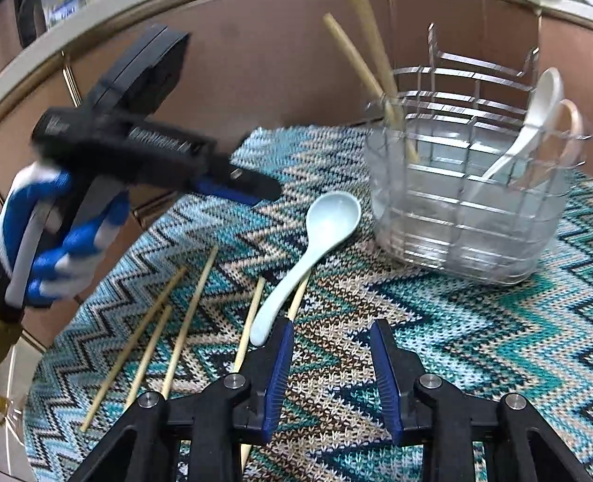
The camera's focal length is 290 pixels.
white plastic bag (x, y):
Not in this picture
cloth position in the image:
<536, 332>
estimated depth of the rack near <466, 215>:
164 mm
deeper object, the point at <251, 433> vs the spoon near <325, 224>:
The spoon near <325, 224>
